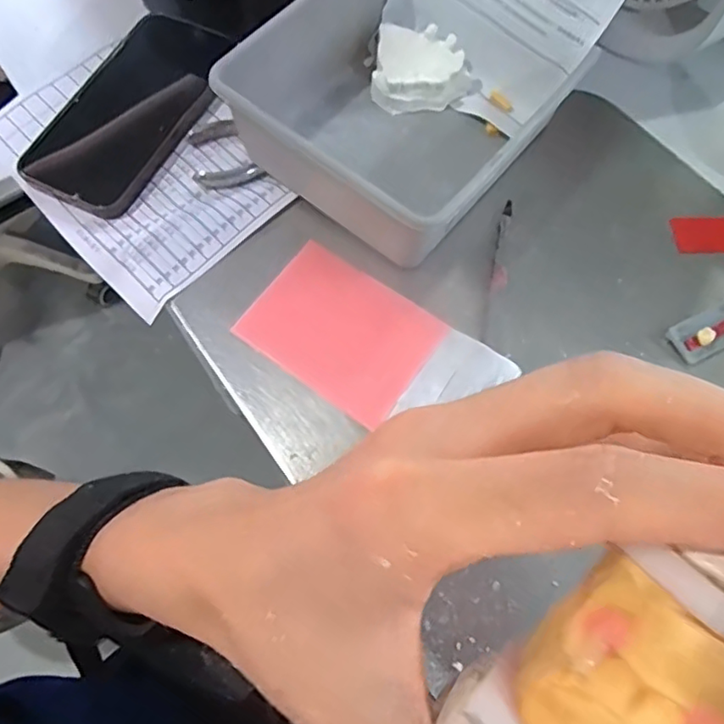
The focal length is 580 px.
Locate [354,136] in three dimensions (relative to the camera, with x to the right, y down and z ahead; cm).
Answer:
(-0.5, -14.7, 37.8)

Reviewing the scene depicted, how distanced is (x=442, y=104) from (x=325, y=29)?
0.290 ft

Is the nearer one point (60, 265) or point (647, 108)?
point (647, 108)

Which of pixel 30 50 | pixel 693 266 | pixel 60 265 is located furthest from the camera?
pixel 60 265

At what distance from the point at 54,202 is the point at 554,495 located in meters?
0.375

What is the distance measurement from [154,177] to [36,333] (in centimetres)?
107.4

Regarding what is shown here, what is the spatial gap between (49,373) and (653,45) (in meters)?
1.277

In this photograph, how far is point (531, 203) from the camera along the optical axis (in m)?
0.362

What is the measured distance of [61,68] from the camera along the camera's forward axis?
16.76 inches

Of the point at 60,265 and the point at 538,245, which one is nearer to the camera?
the point at 538,245

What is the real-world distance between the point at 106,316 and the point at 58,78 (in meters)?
0.968

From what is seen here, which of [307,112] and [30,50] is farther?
[30,50]

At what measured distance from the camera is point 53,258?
1.272 m

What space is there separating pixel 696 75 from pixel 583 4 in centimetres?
15.0

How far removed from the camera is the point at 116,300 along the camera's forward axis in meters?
1.314

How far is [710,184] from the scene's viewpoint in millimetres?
379

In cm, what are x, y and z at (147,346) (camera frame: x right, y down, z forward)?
(-48.9, -3.6, 133.1)

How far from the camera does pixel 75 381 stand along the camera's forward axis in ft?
4.276

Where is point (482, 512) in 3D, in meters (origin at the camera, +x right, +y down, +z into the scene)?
(0.022, 0.028, 0.107)

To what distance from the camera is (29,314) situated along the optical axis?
1.277 m

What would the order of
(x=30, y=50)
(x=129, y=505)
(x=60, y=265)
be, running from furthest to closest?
(x=60, y=265), (x=30, y=50), (x=129, y=505)

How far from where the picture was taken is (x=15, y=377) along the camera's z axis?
126.7cm

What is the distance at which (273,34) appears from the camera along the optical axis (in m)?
0.335
